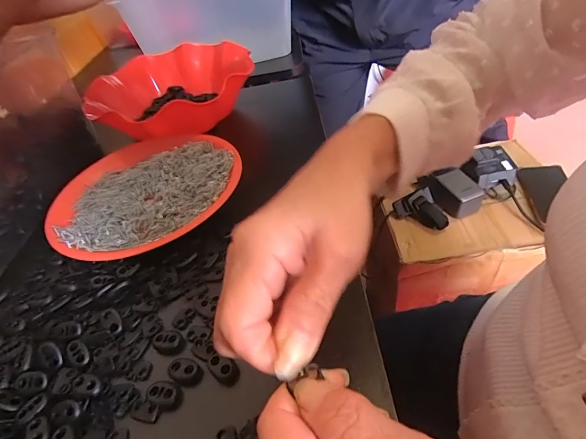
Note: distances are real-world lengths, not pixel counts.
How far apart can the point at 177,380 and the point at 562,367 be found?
0.24 m

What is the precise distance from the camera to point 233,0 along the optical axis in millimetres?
631

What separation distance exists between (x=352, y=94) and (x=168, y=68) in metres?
0.42

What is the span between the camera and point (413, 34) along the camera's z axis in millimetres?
678

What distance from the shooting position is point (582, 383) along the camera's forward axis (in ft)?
0.71

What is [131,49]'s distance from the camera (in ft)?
3.12

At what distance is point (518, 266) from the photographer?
24.00 inches

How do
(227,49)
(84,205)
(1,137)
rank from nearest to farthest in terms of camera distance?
(84,205)
(1,137)
(227,49)

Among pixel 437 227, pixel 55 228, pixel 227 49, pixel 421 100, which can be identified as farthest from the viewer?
pixel 437 227

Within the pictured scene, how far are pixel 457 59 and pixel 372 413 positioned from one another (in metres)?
0.27

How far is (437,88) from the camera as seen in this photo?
0.848ft

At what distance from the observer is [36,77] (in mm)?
646

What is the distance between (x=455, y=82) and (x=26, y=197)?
1.411 ft

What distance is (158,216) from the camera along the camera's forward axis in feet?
1.16

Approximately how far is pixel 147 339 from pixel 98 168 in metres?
0.25

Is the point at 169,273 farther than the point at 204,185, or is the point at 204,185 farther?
the point at 204,185

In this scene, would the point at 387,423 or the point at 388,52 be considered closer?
the point at 387,423

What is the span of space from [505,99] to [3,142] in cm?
53.8

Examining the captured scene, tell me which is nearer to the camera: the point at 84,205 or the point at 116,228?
the point at 116,228

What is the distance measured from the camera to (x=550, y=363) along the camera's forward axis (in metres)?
0.23

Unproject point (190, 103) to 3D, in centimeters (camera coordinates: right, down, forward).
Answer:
(-11.7, -13.3, 40.9)

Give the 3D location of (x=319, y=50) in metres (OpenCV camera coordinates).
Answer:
(0.055, -0.351, 0.743)

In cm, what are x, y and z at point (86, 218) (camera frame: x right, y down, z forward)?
(-21.2, -0.1, 36.6)
